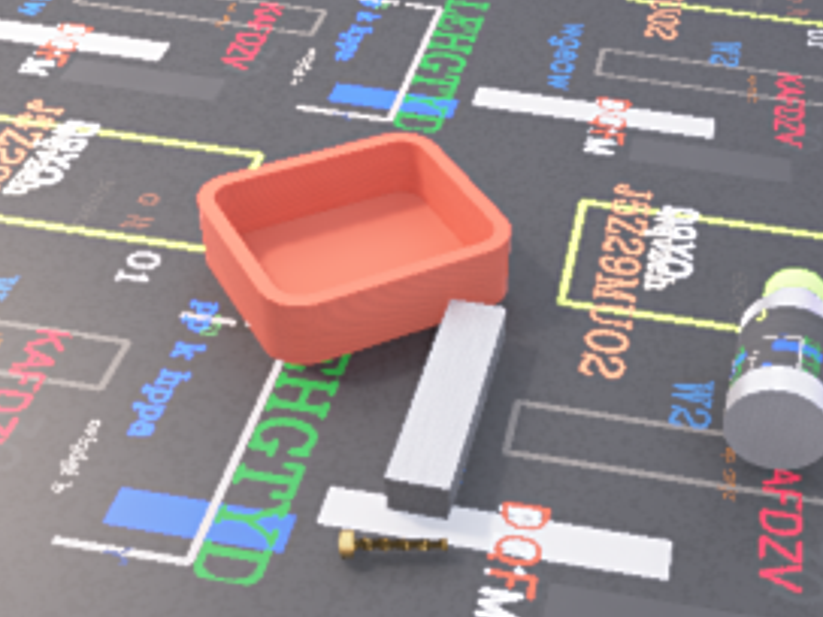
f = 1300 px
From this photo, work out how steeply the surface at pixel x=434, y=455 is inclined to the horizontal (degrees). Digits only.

0

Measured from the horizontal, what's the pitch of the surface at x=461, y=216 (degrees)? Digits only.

87

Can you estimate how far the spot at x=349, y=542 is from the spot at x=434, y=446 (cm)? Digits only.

6

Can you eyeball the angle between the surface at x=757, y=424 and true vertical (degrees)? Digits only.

0

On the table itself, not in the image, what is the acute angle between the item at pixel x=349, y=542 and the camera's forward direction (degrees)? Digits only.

89

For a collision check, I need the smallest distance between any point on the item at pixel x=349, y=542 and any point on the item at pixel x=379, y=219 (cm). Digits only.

11

